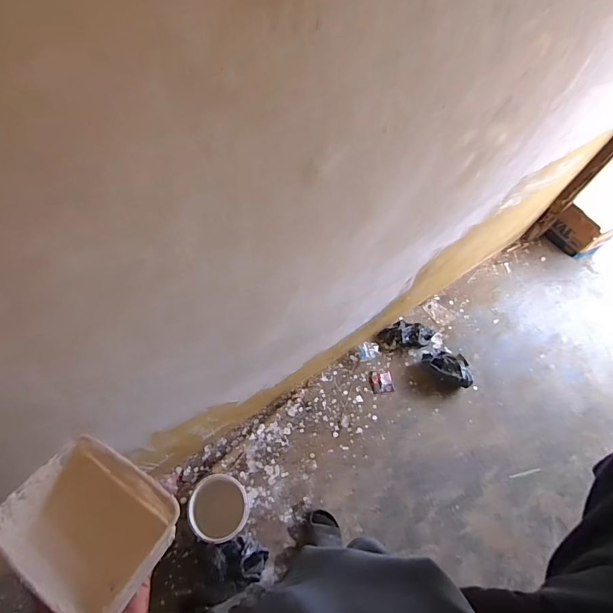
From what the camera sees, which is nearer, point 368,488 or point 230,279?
point 230,279

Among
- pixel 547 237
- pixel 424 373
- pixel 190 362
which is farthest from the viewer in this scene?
pixel 547 237

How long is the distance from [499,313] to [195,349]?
1.444m

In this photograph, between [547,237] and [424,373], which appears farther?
[547,237]

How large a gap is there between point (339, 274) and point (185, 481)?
92.1 cm

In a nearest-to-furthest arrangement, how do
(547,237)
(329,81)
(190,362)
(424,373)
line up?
(329,81) < (190,362) < (424,373) < (547,237)

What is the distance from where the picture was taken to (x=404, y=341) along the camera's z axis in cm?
157.7

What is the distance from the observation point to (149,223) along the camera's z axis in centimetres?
42.0

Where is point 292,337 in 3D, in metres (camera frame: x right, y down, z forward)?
(-0.041, 0.082, 1.011)

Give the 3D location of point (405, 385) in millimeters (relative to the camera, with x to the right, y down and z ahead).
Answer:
(383, 310, 1529)

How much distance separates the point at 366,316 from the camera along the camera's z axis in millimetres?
1255

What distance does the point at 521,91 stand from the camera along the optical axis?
711 mm

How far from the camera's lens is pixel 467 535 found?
1.298 m

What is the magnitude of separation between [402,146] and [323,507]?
45.29 inches

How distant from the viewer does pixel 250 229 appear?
0.551 meters

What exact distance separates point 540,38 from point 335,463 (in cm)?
126.2

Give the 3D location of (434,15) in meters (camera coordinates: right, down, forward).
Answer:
(0.150, -0.344, 0.445)

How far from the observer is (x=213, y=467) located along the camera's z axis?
4.258 feet

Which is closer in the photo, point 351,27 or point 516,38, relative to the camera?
point 351,27

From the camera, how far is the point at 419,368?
61.17 inches

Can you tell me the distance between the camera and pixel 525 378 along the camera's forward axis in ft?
5.351

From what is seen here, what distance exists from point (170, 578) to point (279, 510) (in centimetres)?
37.7

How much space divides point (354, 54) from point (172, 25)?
213mm
